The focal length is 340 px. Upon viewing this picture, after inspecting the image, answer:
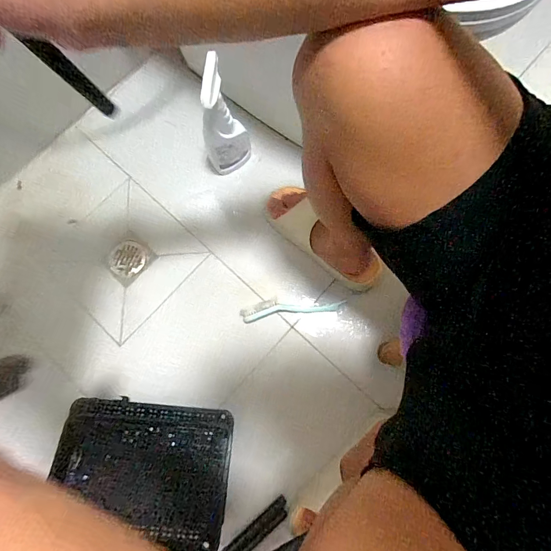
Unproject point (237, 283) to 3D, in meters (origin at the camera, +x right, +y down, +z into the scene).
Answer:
(-0.085, 0.018, 0.772)

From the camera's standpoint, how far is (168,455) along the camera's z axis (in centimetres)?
68.0

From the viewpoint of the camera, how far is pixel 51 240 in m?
0.806

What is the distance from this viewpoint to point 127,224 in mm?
790

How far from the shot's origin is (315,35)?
27.3cm

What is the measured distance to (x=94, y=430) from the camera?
2.215 feet

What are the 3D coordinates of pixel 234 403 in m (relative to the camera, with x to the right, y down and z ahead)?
(-0.085, 0.267, 0.723)

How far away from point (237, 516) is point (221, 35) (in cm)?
74.0

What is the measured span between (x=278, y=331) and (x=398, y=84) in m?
0.556

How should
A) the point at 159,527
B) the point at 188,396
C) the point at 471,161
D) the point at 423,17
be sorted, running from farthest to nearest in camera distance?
the point at 188,396
the point at 159,527
the point at 471,161
the point at 423,17

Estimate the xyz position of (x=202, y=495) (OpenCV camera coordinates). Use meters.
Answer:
(-0.138, 0.415, 0.655)

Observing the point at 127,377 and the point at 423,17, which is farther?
the point at 127,377

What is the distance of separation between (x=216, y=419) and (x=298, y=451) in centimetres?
17.8

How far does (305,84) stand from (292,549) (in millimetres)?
730

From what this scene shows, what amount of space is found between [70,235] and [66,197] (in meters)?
0.104

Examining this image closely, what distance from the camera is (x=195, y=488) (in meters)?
0.658

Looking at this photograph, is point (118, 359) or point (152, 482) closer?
point (152, 482)

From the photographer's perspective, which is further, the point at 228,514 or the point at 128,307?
the point at 128,307

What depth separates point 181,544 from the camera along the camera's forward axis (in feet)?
1.973

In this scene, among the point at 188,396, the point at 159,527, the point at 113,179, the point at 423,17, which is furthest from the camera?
the point at 113,179

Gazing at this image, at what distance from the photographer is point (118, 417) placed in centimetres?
69.3

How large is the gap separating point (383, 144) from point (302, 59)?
9.8 centimetres

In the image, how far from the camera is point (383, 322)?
727mm
